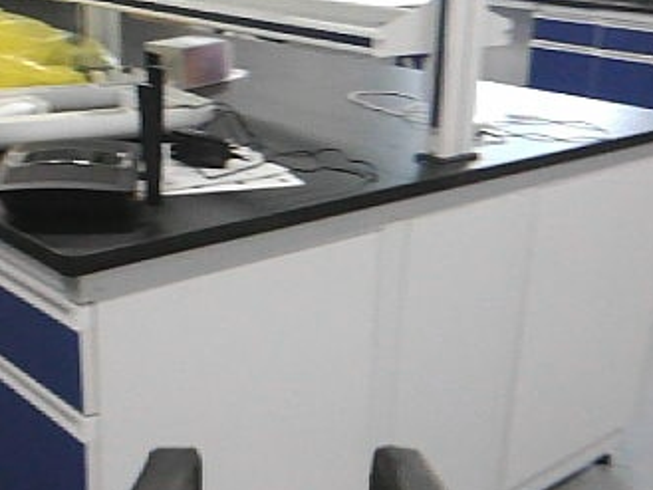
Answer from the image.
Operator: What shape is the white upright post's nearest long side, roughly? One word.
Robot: Rectangular
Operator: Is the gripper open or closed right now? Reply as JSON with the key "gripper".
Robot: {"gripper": "open"}
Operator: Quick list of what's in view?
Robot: A dark-topped bench with white panels and blue drawers, a black device with an antenna, loose cables, paper, a small box, something yellow, a white post and two gripper fingers.
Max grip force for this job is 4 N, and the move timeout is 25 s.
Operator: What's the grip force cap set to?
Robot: 4 N max
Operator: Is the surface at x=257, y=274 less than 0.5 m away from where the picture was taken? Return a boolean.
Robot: False
